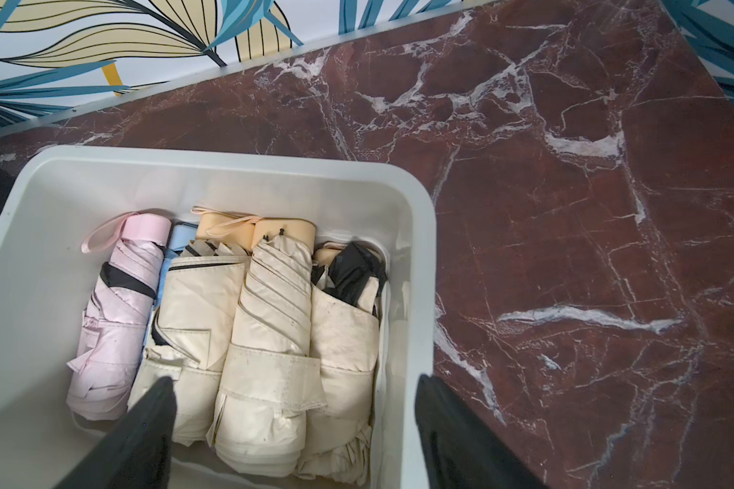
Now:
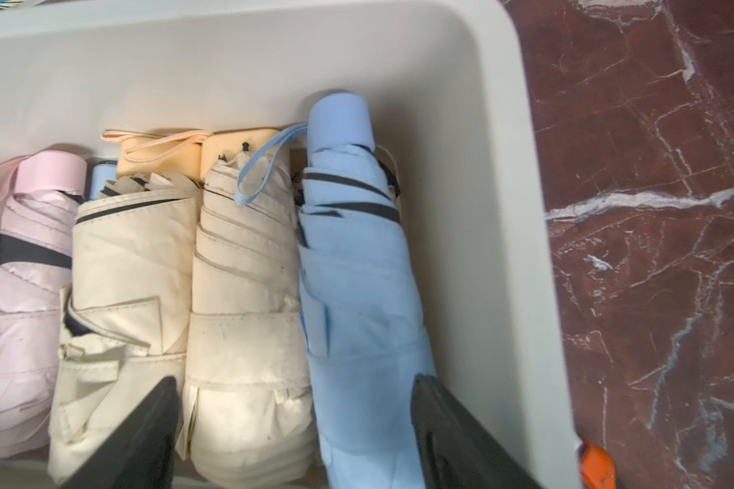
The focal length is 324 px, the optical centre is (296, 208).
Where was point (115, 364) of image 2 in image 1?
[178, 369]
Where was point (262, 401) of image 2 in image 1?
[264, 413]
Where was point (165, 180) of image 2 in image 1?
[227, 249]
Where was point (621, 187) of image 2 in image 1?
[574, 302]
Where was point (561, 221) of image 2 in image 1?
[521, 322]
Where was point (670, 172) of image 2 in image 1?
[617, 297]
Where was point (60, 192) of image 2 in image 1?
[153, 243]
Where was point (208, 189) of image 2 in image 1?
[253, 259]
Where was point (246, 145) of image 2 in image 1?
[282, 230]
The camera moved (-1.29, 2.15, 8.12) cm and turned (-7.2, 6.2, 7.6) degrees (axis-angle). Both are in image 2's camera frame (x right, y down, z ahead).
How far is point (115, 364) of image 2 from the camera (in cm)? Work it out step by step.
Match in image 1: (178, 369)
Lens distortion: small, but non-square pixels can throw off triangulation
Depth: about 14.5 cm
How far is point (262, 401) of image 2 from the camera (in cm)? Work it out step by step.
Match in image 1: (264, 413)
Lens distortion: small, but non-square pixels can throw off triangulation
Depth: about 14.1 cm
